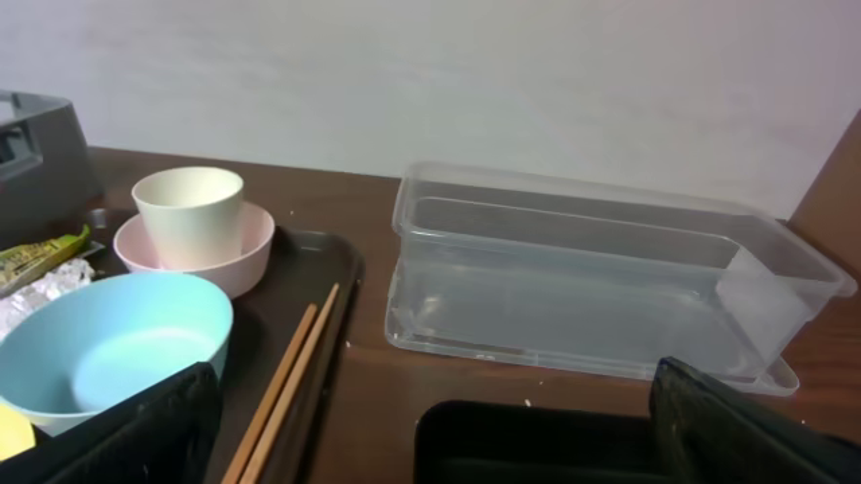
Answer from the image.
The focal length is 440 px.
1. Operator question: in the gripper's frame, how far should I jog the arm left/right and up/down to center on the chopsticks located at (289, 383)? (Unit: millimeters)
left by 93mm and down by 137mm
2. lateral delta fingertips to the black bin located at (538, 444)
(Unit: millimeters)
right by 65mm
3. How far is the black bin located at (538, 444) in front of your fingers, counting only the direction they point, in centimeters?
approx. 11.2cm
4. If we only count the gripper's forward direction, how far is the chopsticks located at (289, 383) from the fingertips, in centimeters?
approx. 15.3cm
